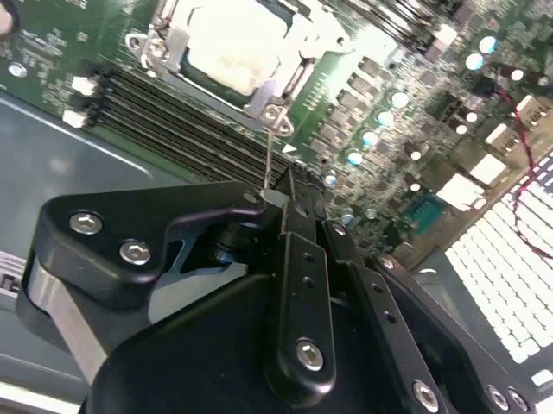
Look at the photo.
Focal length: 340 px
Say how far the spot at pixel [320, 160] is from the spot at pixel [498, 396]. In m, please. My estimate is 0.16 m.
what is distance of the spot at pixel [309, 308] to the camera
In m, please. Roughly 0.07 m from the viewpoint.
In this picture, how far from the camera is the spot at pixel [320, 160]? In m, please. About 0.22 m from the camera.
